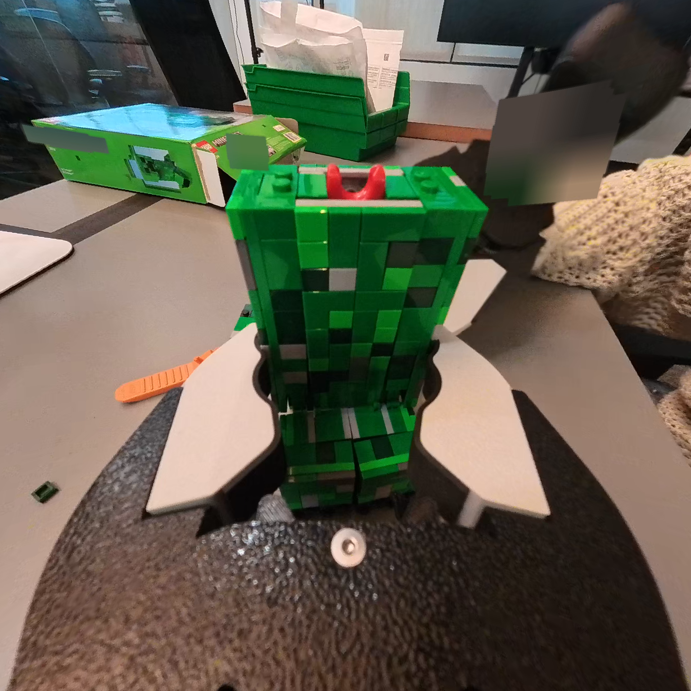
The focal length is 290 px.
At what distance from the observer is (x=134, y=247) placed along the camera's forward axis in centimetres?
33.1

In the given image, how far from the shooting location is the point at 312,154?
2.025 feet

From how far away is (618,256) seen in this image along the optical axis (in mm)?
280

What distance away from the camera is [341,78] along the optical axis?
1.652 ft

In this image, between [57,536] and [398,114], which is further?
[398,114]

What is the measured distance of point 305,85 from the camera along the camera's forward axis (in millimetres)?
541

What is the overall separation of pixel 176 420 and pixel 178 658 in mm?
50

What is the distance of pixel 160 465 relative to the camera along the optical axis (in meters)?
0.067

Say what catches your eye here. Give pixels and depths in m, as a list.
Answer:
- green bin (325, 108): 0.552 m
- green set box (149, 149): 0.382 m

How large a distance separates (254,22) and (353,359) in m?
4.648

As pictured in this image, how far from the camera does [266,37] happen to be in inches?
20.39

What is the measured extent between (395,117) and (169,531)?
2.527 ft

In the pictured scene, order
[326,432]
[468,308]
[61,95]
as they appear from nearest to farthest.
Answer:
[326,432] < [468,308] < [61,95]

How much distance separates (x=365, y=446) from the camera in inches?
5.07

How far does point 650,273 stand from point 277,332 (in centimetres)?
37.7

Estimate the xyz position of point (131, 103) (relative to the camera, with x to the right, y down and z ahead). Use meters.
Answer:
(-1.991, -2.252, 2.693)

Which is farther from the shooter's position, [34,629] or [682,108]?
[682,108]

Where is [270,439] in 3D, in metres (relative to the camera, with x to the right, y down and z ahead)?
(-0.019, 0.024, 0.072)
